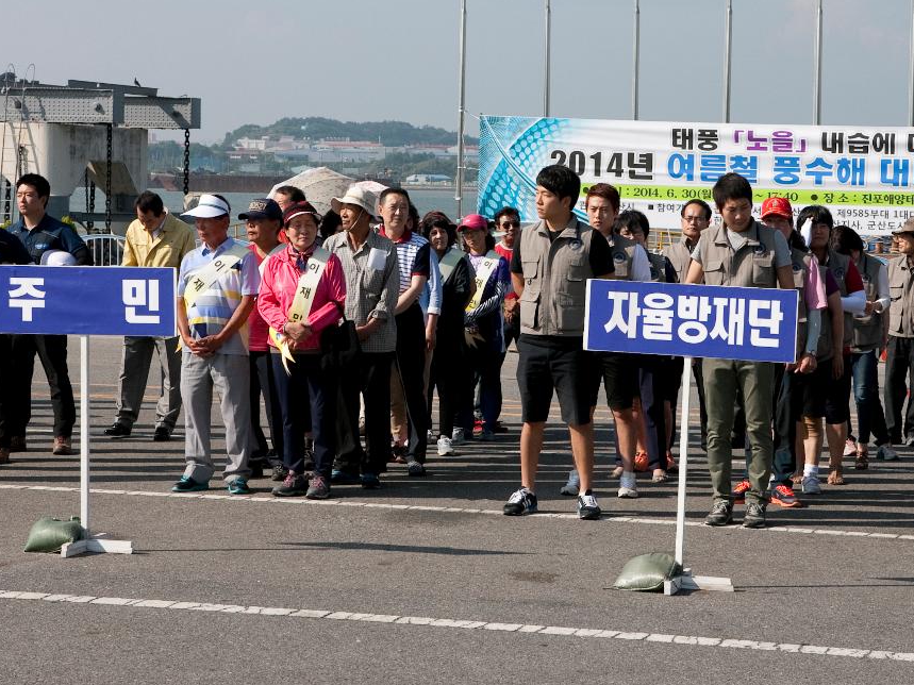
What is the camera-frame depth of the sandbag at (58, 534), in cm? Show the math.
Edges: (28, 534), (84, 534)
Actual size across the view ≈ 28.3 cm
Size in pixels = 84 − 28 = 56 px
Focal length ≈ 1560 px
Depth = focal length × actual size / size in pixels = 1560 × 28.3 / 56 = 788.4 cm
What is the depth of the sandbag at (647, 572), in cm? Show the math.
Edges: (618, 574), (681, 573)
Actual size across the view ≈ 28.7 cm
Size in pixels = √((681 − 618)² + (574 − 573)²) = 63 px
Depth = focal length × actual size / size in pixels = 1560 × 28.7 / 63 = 710.7 cm
